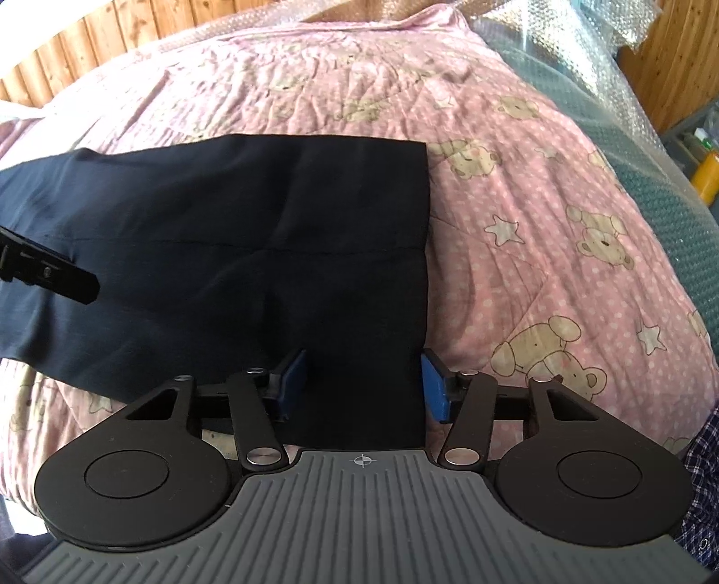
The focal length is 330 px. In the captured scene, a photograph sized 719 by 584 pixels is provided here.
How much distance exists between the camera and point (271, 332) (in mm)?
155

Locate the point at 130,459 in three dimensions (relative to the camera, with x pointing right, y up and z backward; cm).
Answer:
(-4.8, -3.5, -4.9)

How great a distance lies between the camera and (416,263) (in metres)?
0.18

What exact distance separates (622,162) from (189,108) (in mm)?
523

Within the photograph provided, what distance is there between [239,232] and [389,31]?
55.0cm

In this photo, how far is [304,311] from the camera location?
0.16 meters

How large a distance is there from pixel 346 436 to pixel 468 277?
11.5 centimetres

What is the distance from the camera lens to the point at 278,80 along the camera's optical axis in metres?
0.36

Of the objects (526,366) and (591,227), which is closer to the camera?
(526,366)

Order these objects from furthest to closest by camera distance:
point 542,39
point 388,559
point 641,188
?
point 542,39 → point 641,188 → point 388,559

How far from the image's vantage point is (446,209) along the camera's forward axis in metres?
0.23

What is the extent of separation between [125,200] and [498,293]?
0.28m

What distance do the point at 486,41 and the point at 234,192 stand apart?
547 mm

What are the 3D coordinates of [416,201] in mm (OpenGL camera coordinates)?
(34, 58, -220)

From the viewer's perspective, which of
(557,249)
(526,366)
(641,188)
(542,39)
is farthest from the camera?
(542,39)

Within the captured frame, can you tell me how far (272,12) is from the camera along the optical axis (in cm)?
47.5

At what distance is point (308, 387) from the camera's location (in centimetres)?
14.0

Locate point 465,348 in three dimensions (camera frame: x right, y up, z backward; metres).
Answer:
(0.052, -0.031, -0.170)

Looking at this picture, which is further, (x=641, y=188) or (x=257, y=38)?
(x=257, y=38)

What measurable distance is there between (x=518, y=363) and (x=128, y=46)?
887 millimetres

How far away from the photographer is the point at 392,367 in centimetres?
14.3

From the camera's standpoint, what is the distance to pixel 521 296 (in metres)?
0.19

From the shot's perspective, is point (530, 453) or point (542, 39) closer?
point (530, 453)
